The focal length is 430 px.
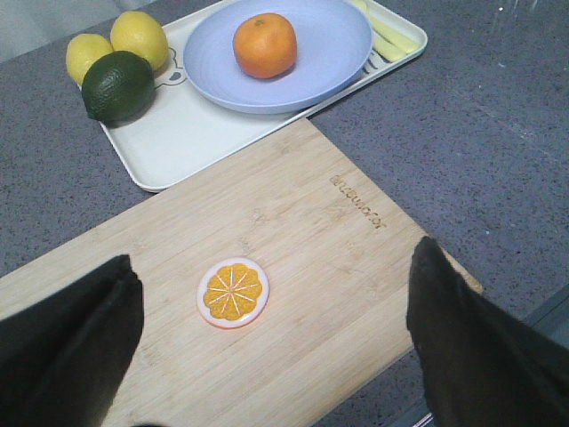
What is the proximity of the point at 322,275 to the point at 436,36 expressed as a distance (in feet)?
1.171

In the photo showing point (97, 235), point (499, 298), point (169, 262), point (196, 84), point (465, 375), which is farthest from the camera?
point (196, 84)

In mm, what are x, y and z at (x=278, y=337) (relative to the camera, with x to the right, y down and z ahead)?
(-5, 104, 316)

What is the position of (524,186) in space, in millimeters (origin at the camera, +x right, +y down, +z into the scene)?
(213, -7, 391)

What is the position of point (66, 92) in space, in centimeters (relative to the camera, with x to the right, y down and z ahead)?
(-27.2, -12.5, 54.6)

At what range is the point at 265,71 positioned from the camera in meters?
0.482

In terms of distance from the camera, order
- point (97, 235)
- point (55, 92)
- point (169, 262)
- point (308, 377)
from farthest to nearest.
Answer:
point (55, 92)
point (97, 235)
point (169, 262)
point (308, 377)

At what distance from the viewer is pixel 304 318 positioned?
32.4cm

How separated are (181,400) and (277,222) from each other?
15.4cm

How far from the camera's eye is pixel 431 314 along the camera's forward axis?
10.1cm

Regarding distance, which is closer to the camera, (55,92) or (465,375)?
(465,375)

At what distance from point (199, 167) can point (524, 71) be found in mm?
367

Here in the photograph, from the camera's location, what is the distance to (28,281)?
1.197 ft

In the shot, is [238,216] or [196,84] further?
[196,84]

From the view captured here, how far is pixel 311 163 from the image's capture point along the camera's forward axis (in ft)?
1.358

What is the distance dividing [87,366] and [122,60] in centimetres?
43.9

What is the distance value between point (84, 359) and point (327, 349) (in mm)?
248

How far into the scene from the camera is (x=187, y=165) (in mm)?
445

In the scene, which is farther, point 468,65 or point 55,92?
point 55,92

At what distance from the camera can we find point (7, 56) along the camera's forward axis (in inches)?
23.84

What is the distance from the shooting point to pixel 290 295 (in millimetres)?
335

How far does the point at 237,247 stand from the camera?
36.6 cm

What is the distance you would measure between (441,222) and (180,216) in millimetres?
229
